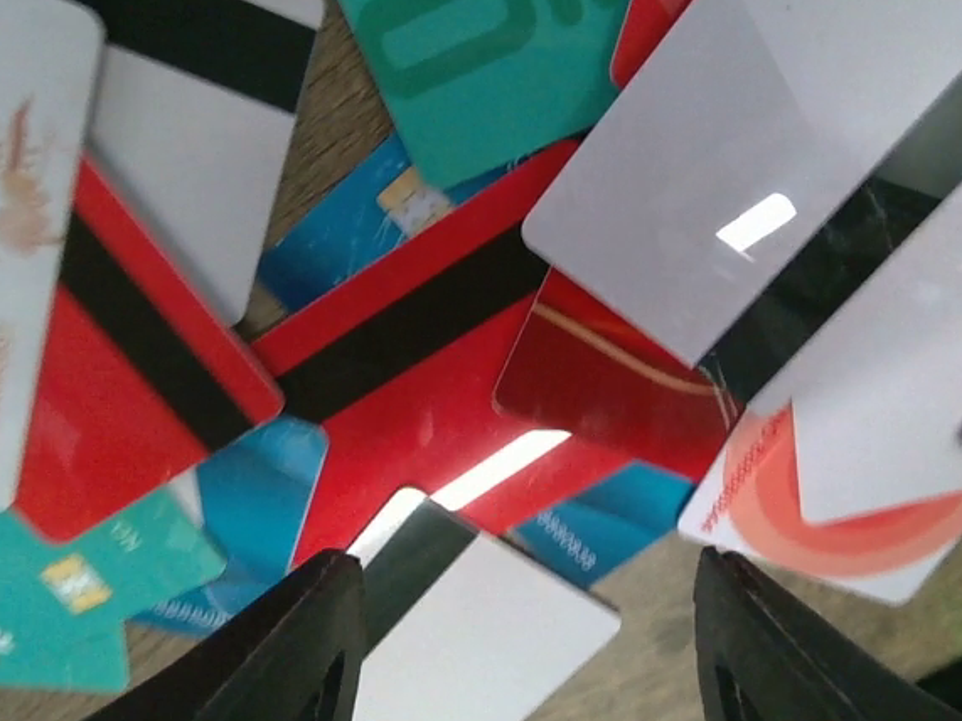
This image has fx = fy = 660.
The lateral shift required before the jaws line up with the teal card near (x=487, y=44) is 0.7 centimetres left.
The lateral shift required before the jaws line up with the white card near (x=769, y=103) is 3.4 centimetres right.
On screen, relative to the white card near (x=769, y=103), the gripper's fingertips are lower.
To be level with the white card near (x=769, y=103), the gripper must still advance 3.0 centimetres.
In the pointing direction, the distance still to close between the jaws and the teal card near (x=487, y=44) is 3.1 centimetres.
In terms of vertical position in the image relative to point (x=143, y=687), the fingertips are further up.
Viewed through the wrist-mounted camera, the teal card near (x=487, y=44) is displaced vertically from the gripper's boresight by 7.2 centimetres up.
